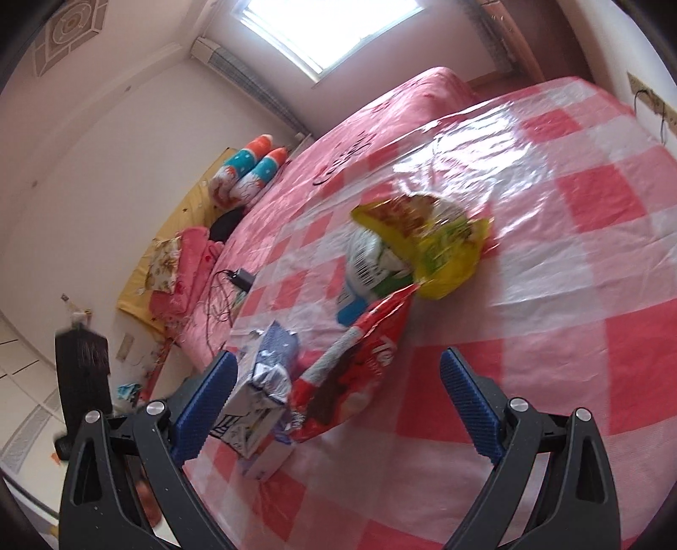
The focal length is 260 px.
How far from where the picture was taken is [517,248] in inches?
5.28

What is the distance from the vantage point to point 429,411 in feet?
0.399

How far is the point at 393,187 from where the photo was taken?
0.291 metres

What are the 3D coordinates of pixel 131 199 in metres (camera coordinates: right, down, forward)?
(-1.873, -0.716, 1.679)

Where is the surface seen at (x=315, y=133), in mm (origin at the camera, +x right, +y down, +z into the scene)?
(-302, -1745, 2745)

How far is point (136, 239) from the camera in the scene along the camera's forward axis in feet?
5.650

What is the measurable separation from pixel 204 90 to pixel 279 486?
3.415m

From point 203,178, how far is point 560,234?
105.64 inches

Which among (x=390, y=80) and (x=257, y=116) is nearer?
(x=390, y=80)

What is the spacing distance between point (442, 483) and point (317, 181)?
0.968m

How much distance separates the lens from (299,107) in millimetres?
2493

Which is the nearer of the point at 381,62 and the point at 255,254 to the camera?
the point at 255,254

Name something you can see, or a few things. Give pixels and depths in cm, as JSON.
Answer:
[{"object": "red snack bag", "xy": [350, 372], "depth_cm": 13.5}, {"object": "white-and-blue carton", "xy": [258, 406], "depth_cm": 13.8}, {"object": "yellow snack bag", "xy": [431, 245], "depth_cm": 14.8}, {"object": "white-blue packet", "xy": [368, 270], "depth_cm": 17.8}]

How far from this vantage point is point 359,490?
11.5 cm

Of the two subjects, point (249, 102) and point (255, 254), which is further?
point (249, 102)

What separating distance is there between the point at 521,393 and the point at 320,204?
416mm

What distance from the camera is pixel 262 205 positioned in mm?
1622

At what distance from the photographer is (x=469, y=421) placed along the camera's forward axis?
76 millimetres
